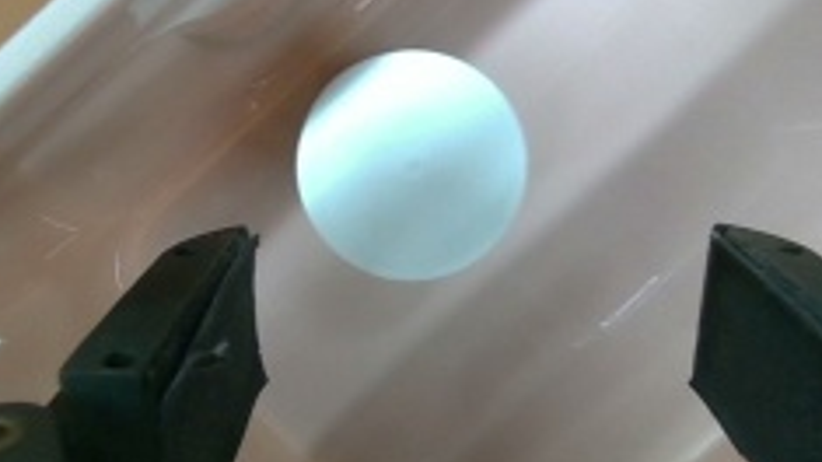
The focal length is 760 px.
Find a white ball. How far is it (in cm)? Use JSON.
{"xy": [411, 162], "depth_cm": 13.2}
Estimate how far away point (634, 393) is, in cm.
20.3
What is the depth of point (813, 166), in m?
0.20
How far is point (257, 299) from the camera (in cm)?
18.9
